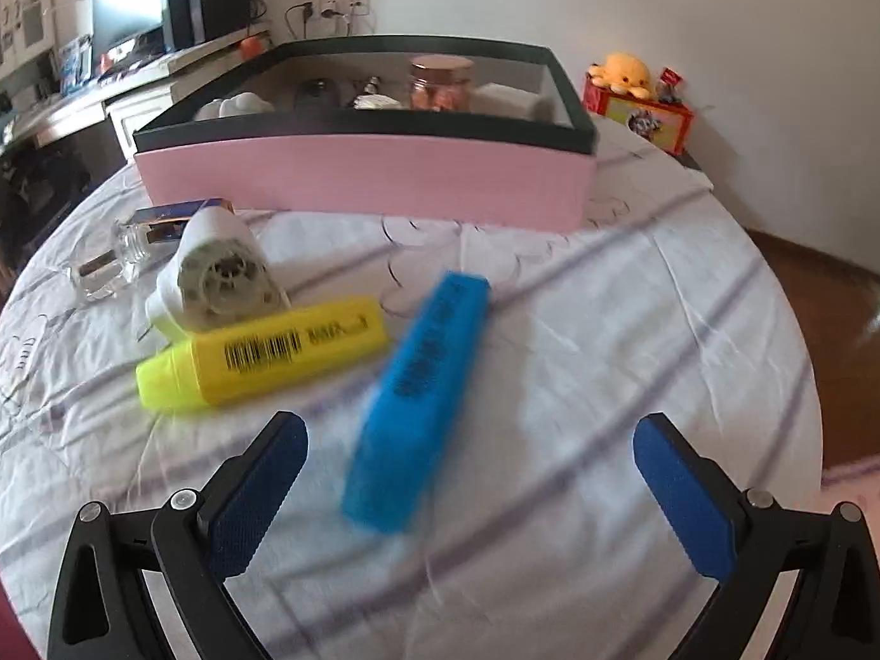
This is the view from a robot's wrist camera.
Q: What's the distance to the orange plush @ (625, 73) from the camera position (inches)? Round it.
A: Approximately 36 inches.
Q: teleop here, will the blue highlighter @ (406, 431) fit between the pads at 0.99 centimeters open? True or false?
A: False.
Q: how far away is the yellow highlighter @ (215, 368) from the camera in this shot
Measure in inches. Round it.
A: Approximately 5 inches.
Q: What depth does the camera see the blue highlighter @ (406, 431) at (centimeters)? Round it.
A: Approximately 11 centimeters.
